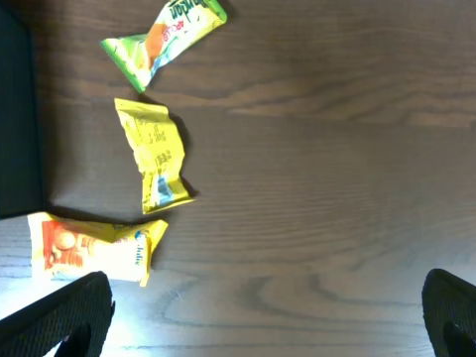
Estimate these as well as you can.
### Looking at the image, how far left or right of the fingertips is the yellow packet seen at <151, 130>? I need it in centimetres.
Left by 11 centimetres.

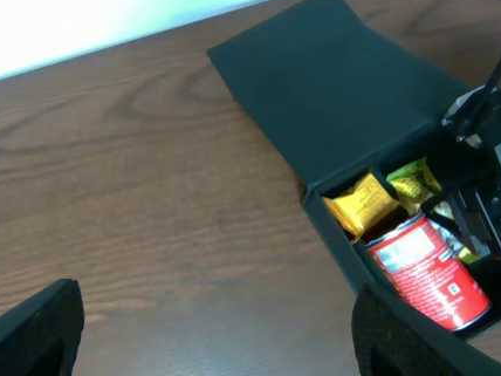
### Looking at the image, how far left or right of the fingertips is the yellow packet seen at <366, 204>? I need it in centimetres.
Right by 17 centimetres.

